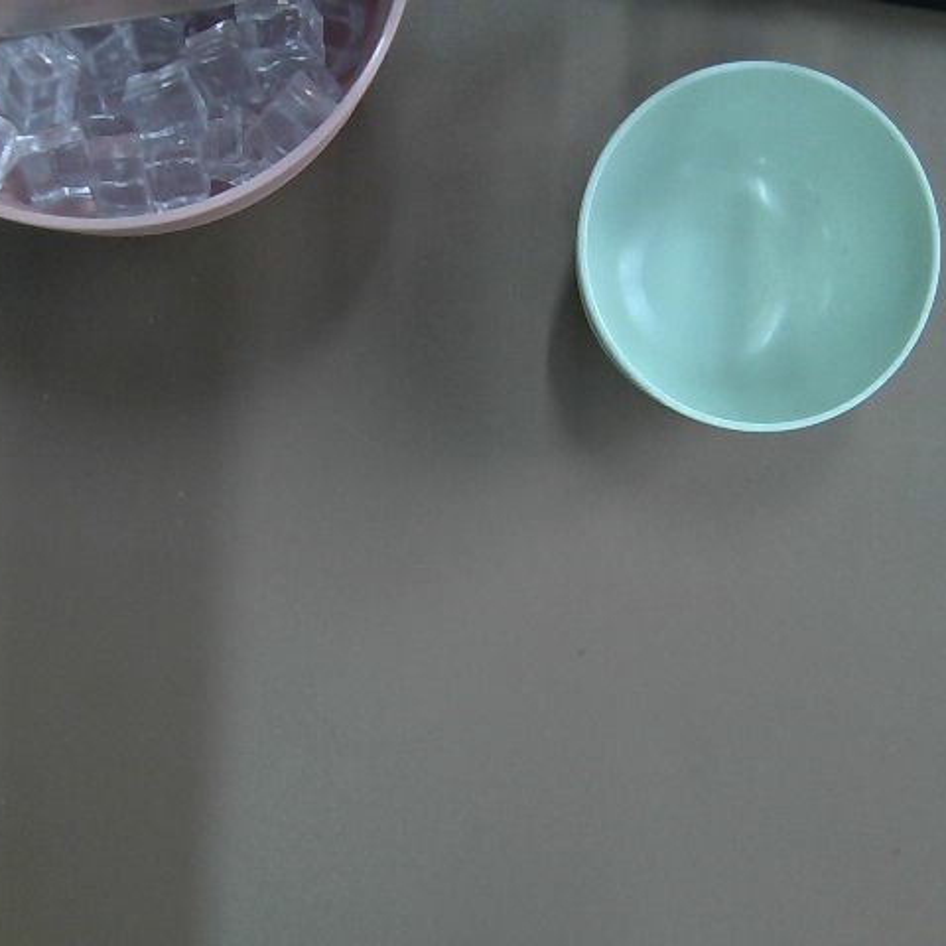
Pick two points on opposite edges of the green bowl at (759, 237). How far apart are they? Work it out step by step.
Physical size ~ 13.4 cm
Opposite edges: (758, 62), (758, 430)
Size in the image = 430 - 62 = 368 px
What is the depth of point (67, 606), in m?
0.369
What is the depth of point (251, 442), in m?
0.374
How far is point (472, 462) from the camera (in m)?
0.381
